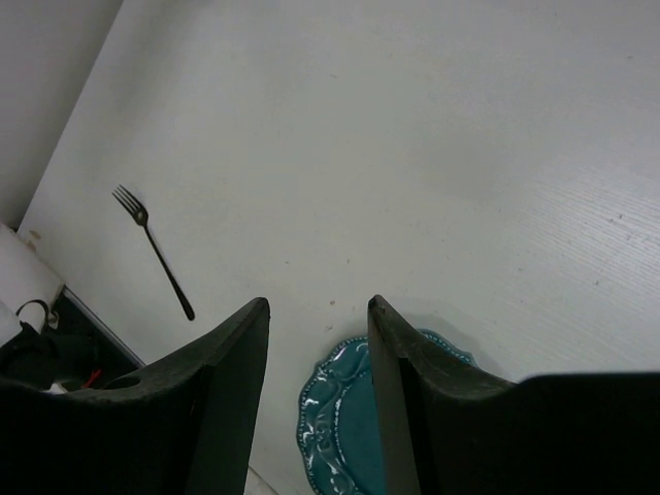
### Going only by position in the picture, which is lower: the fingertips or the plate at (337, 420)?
The plate at (337, 420).

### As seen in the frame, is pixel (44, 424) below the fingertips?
Yes.

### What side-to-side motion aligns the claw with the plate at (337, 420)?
Right: 1.1cm.

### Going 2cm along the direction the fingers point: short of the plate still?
Yes.

